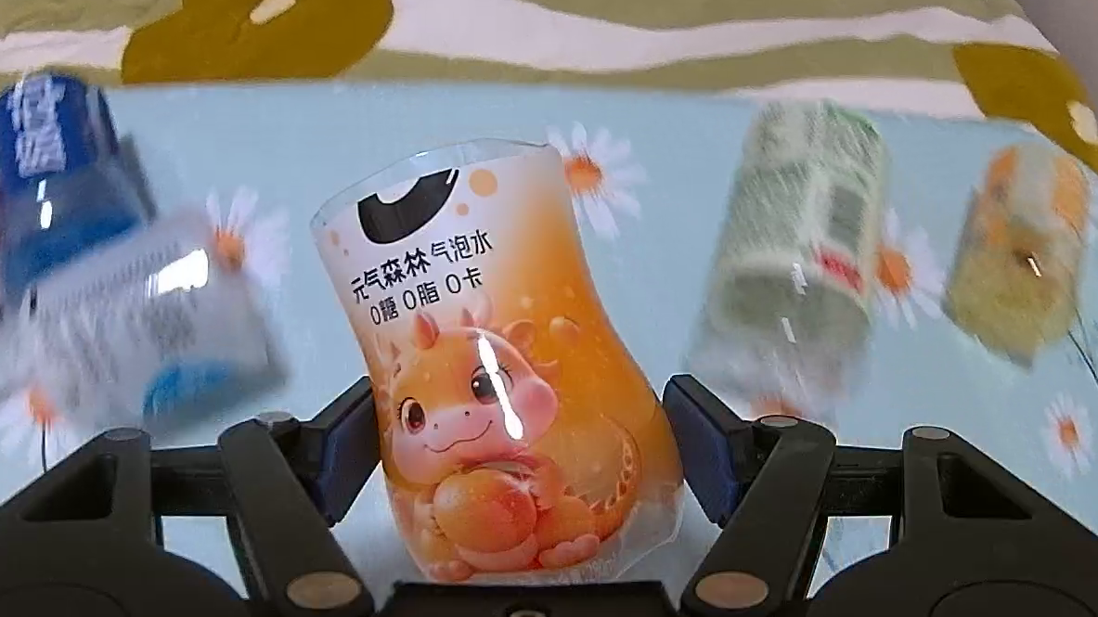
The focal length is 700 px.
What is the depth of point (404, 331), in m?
0.121
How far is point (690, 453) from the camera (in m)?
0.124
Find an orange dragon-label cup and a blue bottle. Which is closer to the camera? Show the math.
Orange dragon-label cup: pixel (529, 451), depth ≈ 11.1 cm
Blue bottle: pixel (65, 191), depth ≈ 20.3 cm
Comparison: 11.1 < 20.3
Answer: orange dragon-label cup
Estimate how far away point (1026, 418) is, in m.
0.242
